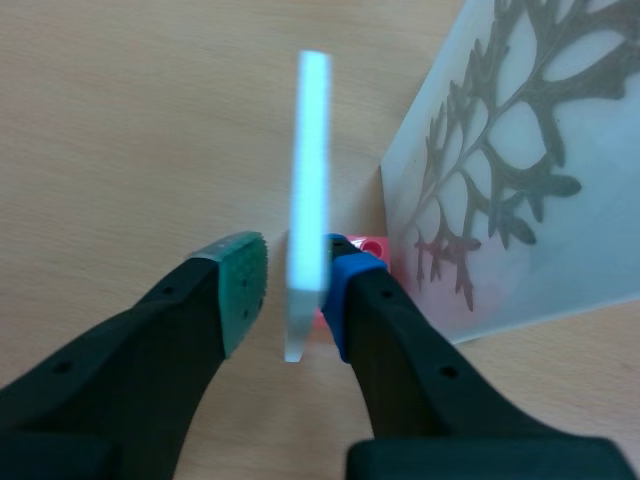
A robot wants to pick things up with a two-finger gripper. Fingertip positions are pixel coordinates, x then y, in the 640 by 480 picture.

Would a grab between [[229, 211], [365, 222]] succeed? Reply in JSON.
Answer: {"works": true}

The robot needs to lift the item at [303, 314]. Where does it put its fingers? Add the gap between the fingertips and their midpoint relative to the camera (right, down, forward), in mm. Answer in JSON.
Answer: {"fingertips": [[243, 221], [349, 228]], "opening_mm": 27, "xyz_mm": [-7, -3, 100]}

